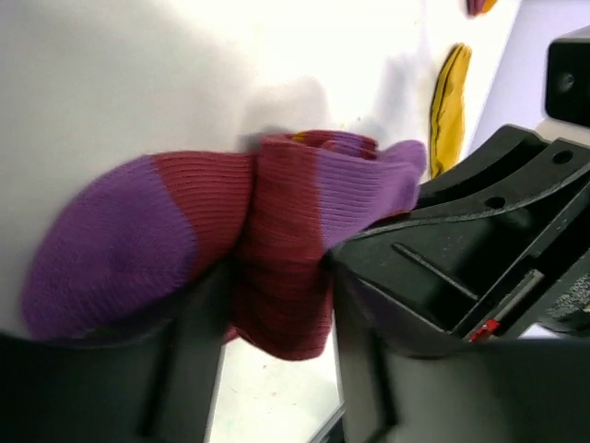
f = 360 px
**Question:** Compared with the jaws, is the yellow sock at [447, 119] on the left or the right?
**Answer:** Right.

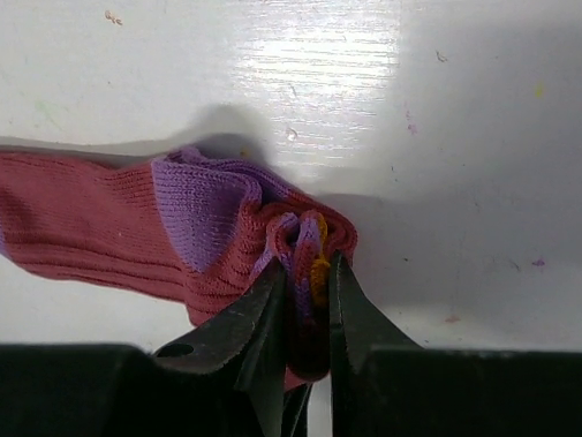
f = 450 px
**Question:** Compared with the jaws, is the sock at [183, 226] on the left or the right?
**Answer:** Left.

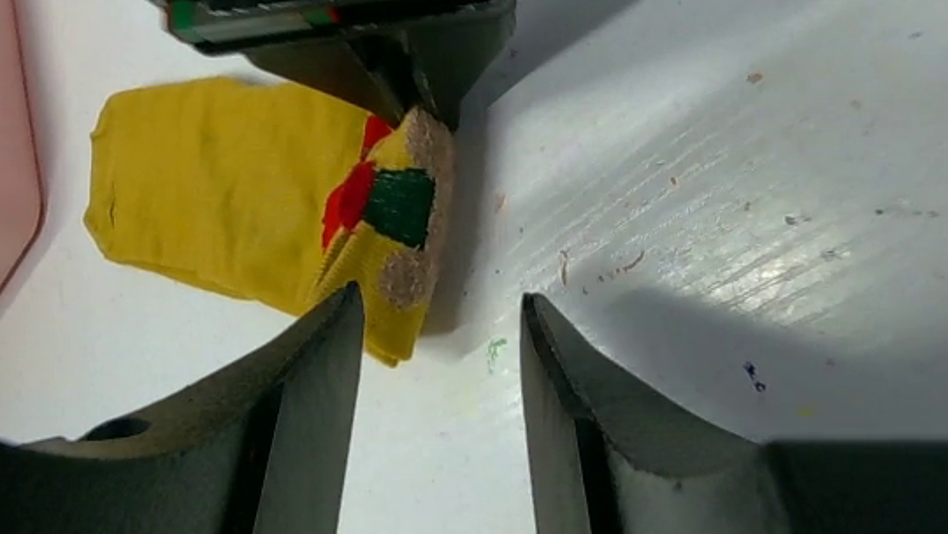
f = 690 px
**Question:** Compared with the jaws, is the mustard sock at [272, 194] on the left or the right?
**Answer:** Left.

